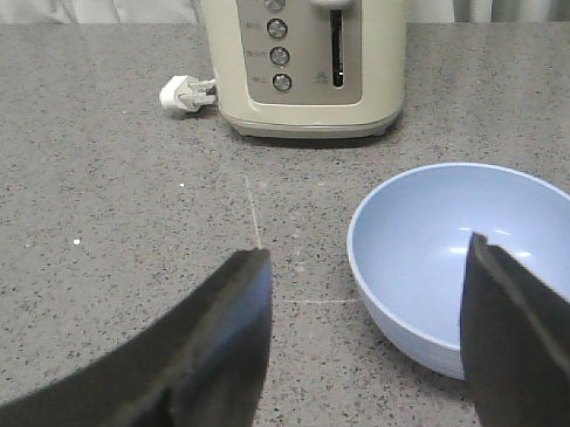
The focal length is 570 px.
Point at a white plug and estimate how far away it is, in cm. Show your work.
Location: (184, 94)
Opposite edges: (185, 76), (189, 112)
Span in pixels = √((189 − 185)² + (112 − 76)²) = 36 px
True span ≈ 3.0 cm
Distance from the camera = focal length × true span ÷ span in pixels = 570 × 3.0 ÷ 36 = 47.5 cm
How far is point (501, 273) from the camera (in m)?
0.101
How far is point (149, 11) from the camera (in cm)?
65.4
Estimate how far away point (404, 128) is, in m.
0.483
